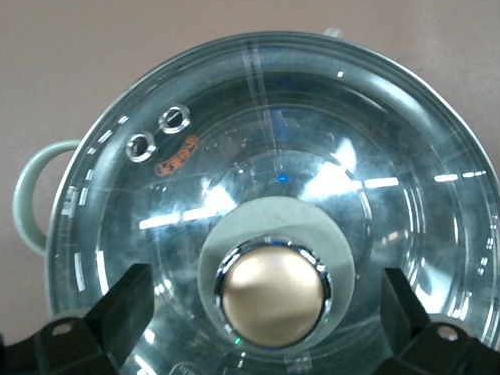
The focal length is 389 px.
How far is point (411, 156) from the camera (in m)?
0.194
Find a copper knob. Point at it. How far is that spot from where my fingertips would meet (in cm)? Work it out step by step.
Where the fingertips would meet: at (267, 288), depth ~ 16.4 cm
Copper knob: at (274, 289), depth ~ 13.8 cm
Ahead = object depth - fingertip depth = 13.8 - 16.4 = -2.6 cm
Right of the fingertips ~ 0.4 cm
Down from the fingertips ~ -0.9 cm
Total distance = sqrt(ahead**2 + right**2 + down**2) = sqrt((-2.6)**2 + 0.4**2 + (-0.9)**2) = 2.8 cm
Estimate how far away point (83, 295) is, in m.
0.199
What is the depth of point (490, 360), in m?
0.101
